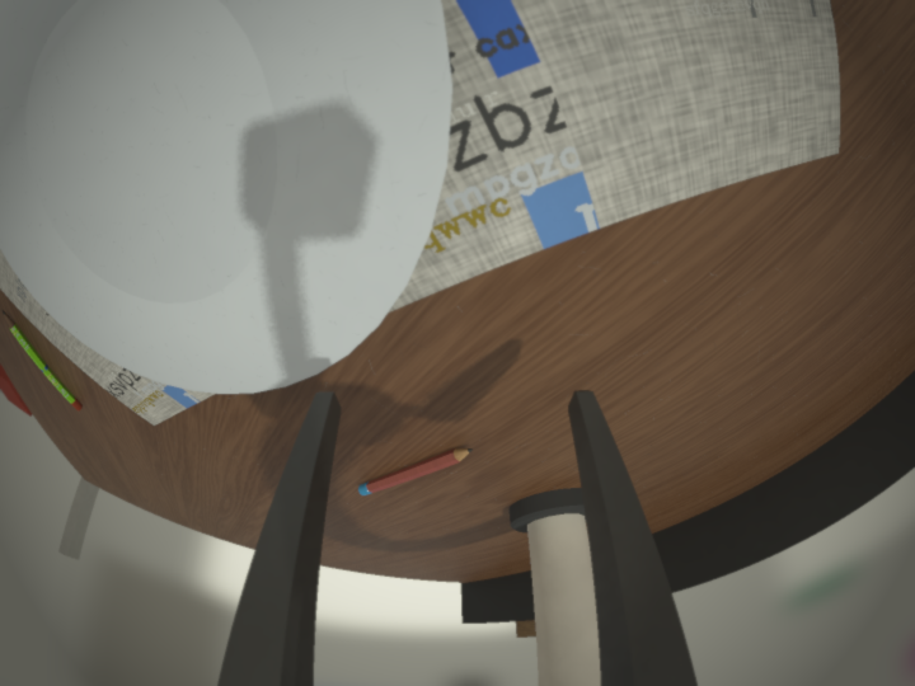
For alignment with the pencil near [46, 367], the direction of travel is left.
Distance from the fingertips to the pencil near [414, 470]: 144 millimetres.
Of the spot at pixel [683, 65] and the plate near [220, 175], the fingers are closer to the plate.
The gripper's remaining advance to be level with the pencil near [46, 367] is 32 millimetres.
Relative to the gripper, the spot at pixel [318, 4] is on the left.
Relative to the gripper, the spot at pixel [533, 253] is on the right.
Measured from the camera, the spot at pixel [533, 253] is 126 millimetres away.
